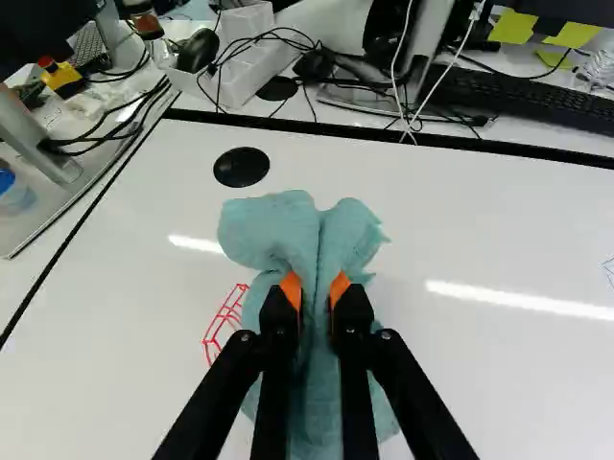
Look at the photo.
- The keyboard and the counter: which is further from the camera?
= keyboard
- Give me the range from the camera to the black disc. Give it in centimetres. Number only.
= 35.1
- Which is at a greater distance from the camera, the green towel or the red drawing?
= red drawing
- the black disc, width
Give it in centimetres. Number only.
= 8.5
